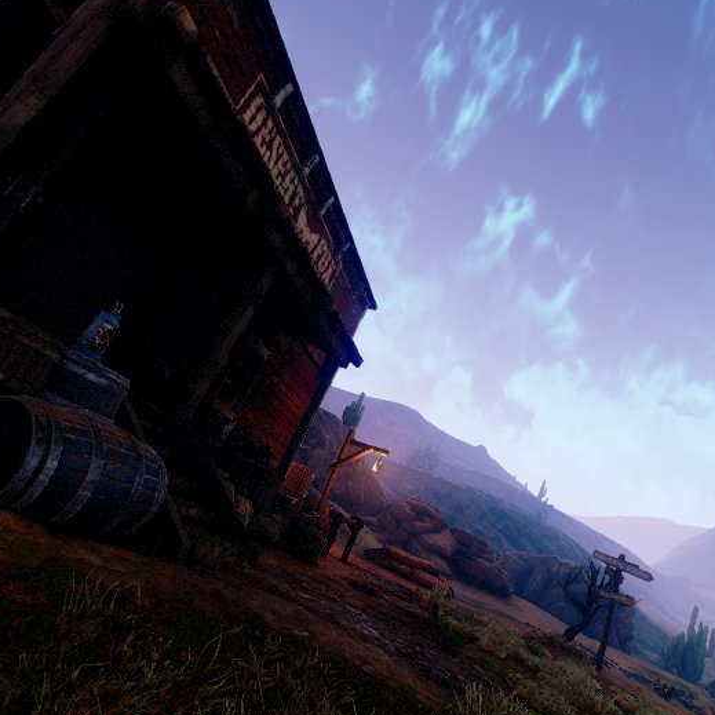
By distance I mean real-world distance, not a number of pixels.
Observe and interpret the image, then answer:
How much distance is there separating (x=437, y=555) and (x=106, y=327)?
84.1 feet

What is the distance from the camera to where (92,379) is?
309 cm

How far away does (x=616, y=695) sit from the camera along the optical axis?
28.1 feet

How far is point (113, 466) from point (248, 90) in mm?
7061

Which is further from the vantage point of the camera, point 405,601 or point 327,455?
point 327,455

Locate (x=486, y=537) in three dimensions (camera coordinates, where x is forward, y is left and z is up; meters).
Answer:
(55.76, -17.00, -23.63)

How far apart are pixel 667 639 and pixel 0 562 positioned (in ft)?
258

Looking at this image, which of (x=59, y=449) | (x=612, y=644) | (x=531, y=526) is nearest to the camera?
(x=59, y=449)

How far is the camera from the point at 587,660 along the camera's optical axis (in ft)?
34.6

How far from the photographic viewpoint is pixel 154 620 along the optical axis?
5.40 feet

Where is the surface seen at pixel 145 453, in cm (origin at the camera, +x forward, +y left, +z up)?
(287, 136, -63)

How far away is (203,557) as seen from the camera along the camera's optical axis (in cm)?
339

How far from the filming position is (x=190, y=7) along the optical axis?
624cm

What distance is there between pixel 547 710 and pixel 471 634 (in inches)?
108

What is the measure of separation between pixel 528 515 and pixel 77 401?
68308 mm

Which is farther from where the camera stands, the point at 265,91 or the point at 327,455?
the point at 327,455

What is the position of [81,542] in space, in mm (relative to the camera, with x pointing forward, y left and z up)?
(2272, 1407, -950)

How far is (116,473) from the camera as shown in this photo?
2.53 m

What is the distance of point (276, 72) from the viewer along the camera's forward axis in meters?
7.95

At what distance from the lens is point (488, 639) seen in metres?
6.79

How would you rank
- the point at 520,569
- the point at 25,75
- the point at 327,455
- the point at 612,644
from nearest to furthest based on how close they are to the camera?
the point at 25,75
the point at 327,455
the point at 612,644
the point at 520,569

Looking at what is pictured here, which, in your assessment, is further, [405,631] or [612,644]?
[612,644]

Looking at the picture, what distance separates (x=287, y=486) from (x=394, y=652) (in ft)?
32.1
